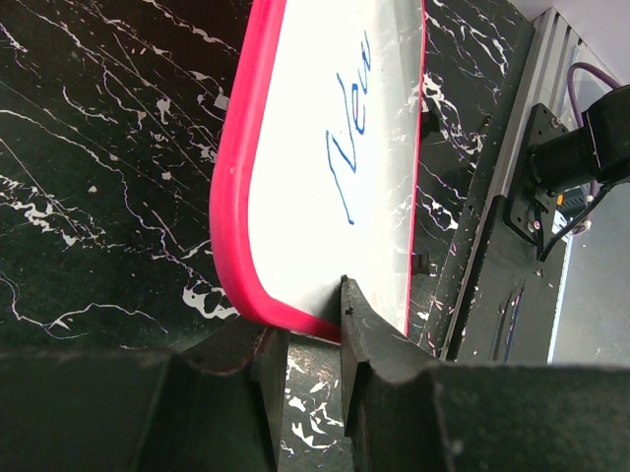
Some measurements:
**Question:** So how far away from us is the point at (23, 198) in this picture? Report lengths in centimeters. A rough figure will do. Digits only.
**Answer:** 24

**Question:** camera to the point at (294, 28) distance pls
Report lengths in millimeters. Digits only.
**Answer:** 94

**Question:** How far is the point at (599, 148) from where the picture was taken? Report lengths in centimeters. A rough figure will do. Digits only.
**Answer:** 38

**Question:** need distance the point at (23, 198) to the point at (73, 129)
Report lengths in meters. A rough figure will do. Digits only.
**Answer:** 0.06

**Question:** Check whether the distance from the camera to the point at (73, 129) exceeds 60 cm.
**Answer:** no

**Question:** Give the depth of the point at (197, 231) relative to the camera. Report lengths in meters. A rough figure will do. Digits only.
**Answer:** 0.28

